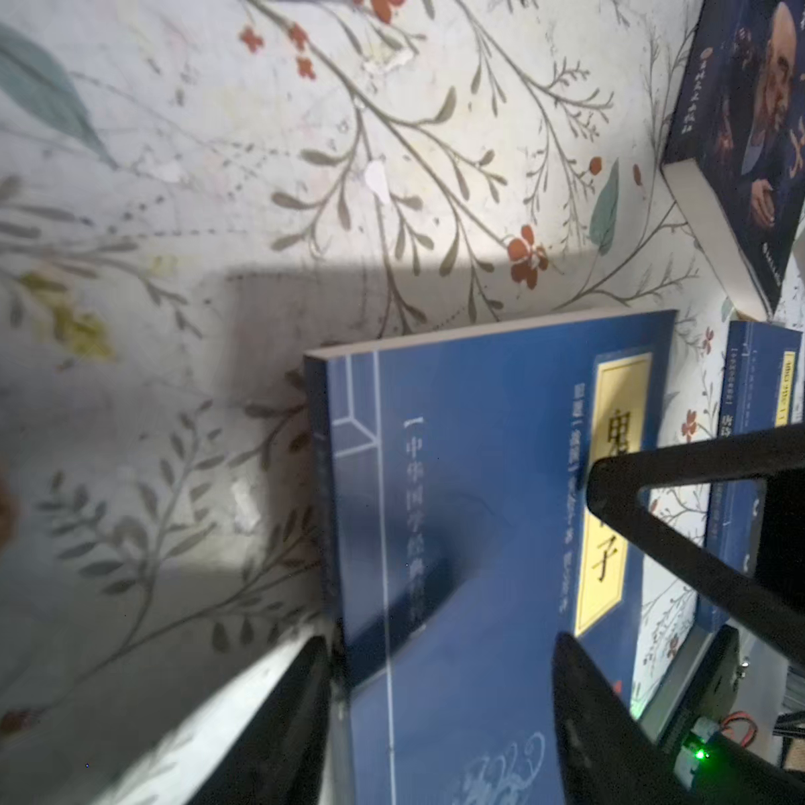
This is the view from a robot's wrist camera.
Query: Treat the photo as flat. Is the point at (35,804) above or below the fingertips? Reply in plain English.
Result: The point at (35,804) appears below the fingertips in the photo.
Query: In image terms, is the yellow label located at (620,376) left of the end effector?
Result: Nope.
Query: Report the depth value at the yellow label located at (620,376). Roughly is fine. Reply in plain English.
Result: Somewhere near 0.14 m.
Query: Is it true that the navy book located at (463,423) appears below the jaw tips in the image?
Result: Nope.
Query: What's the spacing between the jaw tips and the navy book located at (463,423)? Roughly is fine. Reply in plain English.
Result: Looks like 0.05 m.
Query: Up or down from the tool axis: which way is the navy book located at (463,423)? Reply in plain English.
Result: The gripper should go up.
